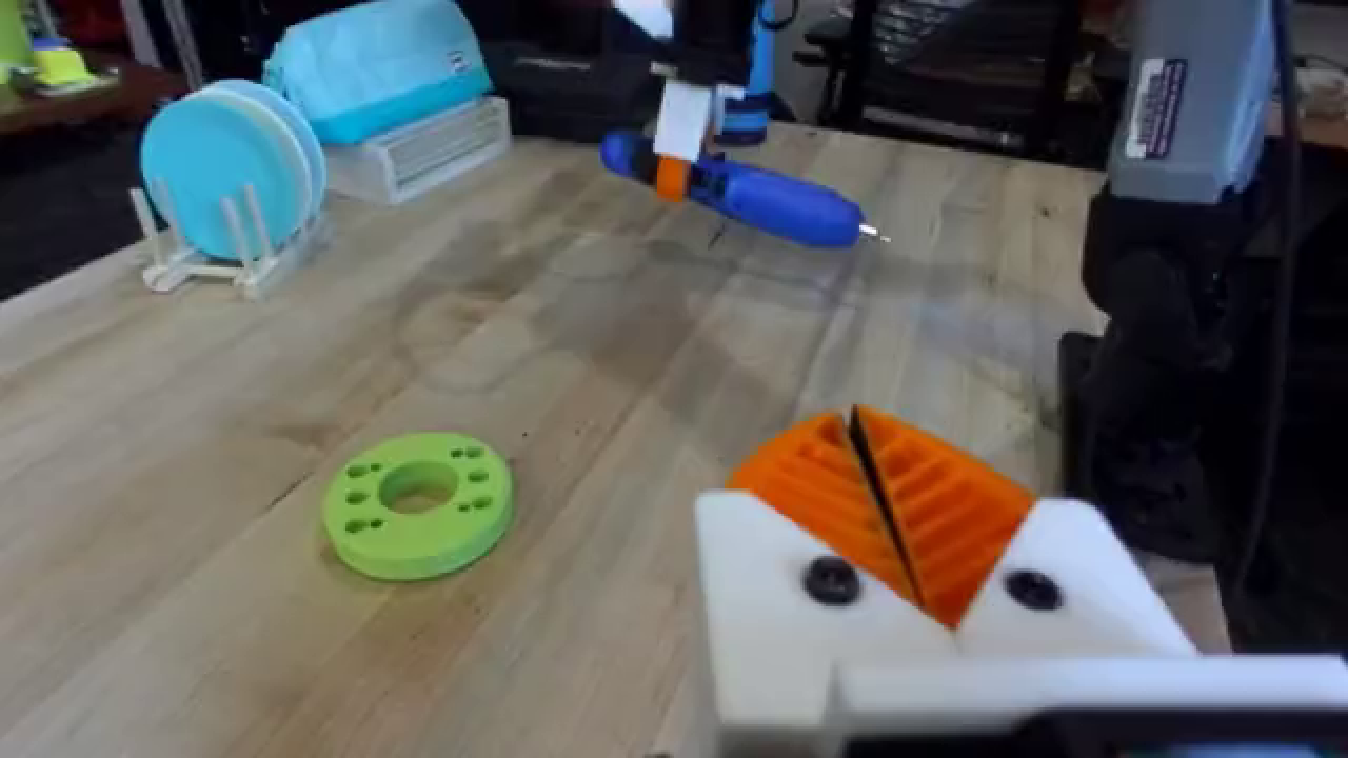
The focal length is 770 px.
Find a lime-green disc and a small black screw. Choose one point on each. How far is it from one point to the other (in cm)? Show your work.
Lime-green disc: at (437, 474), depth ≈ 39.9 cm
Small black screw: at (830, 575), depth ≈ 11.6 cm
Difference in the image plane ≈ 14.6 cm
Depth difference = 39.9 − 11.6 = 28.3 cm
Distance = √(difference in the image plane² + depth difference²) = √(14.6² + 28.3²) = 31.8 cm
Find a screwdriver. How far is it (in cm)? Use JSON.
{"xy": [765, 198], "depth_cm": 54.8}
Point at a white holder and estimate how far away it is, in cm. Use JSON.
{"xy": [180, 264], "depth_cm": 57.2}
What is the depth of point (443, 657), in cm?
32.8
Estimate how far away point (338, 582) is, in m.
0.36
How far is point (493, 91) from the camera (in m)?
0.84
